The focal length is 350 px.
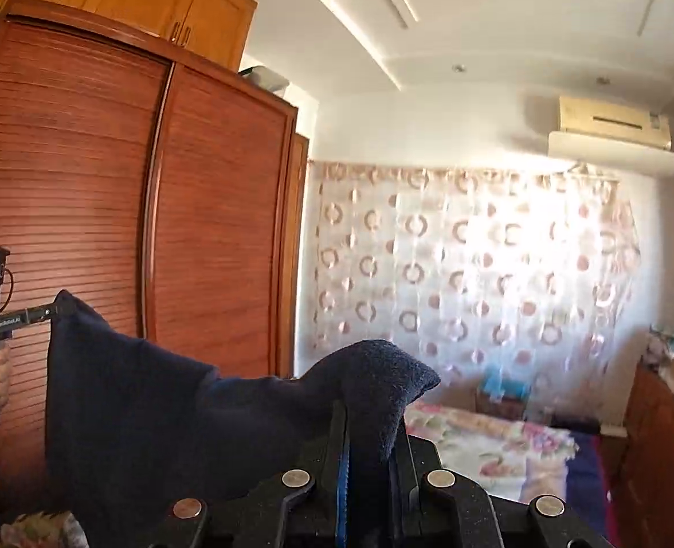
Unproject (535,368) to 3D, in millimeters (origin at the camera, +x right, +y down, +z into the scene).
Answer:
(1300, 593, 2008)

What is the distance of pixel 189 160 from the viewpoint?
47.86 inches

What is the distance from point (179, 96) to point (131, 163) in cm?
31.8

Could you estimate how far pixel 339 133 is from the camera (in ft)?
9.184

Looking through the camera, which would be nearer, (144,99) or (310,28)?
(144,99)

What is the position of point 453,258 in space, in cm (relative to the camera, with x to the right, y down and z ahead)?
(78.3, -11.4, 231.0)

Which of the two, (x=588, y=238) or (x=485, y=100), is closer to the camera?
(x=588, y=238)

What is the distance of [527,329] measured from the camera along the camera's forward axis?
2.058 metres

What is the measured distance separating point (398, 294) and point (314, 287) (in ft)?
2.343

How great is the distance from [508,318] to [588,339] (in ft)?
1.893

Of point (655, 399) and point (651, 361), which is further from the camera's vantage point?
point (651, 361)

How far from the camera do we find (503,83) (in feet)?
7.081

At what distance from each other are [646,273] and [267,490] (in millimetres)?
2582

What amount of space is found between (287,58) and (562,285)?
2.500 m

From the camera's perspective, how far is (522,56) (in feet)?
6.011

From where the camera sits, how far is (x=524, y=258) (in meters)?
2.077

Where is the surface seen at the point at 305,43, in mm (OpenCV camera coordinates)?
(-250, -1630, 2101)

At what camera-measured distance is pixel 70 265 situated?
869mm

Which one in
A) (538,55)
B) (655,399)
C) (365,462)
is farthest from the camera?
(538,55)

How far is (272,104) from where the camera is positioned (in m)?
1.578

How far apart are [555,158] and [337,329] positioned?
2.057 metres

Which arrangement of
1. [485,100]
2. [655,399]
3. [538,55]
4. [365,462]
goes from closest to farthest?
1. [365,462]
2. [655,399]
3. [538,55]
4. [485,100]

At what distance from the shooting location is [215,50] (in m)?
1.243
